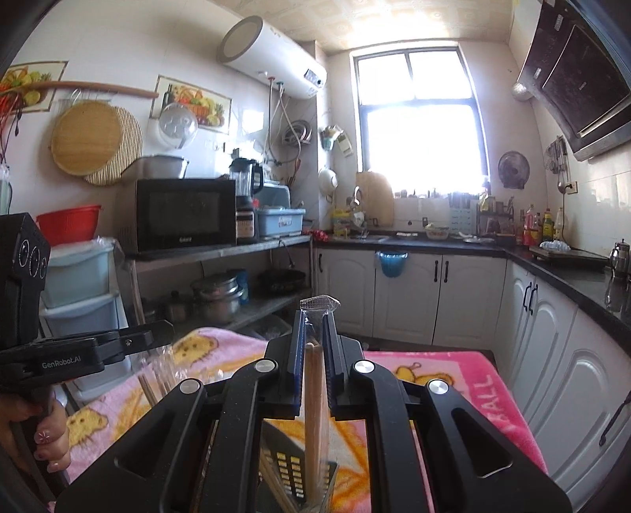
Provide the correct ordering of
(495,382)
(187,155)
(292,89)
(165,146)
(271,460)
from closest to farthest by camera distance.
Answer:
(271,460) < (495,382) < (165,146) < (187,155) < (292,89)

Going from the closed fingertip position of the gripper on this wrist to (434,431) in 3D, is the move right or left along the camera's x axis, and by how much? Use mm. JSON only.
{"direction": "right", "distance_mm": 34}

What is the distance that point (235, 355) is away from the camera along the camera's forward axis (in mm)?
548

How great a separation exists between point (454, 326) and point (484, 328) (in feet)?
0.655

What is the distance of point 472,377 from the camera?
1.272 feet

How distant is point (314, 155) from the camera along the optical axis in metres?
1.802

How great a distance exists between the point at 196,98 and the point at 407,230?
1791 millimetres

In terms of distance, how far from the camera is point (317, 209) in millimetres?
1866

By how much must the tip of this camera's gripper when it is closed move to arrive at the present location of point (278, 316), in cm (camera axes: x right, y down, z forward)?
(-20.6, 30.0, 126.9)

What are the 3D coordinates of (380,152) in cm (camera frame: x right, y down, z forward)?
(59.5, -95.2, 194.7)

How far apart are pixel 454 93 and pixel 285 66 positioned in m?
1.482

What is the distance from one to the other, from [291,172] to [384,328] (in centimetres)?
135.1

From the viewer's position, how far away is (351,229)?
183.1 centimetres

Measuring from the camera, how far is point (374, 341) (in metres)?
1.522

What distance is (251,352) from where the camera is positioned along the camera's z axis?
562 mm

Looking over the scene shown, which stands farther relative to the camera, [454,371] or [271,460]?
[454,371]

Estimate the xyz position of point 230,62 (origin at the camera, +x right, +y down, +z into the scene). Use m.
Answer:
(-0.523, -1.245, 1.082)

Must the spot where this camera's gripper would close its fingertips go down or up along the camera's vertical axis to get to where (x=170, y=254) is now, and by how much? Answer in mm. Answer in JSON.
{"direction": "up", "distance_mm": 54}

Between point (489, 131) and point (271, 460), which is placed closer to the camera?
point (271, 460)

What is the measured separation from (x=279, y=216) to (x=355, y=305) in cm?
74.1

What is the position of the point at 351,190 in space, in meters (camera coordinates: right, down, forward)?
(0.327, -0.589, 1.996)

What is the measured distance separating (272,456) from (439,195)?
1962 millimetres

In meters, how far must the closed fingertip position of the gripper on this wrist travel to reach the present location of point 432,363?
0.478

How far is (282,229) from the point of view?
1.425 m

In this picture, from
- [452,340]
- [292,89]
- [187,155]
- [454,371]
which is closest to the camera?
[454,371]

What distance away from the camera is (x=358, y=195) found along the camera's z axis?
1.714 meters

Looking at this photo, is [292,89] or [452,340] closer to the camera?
[452,340]
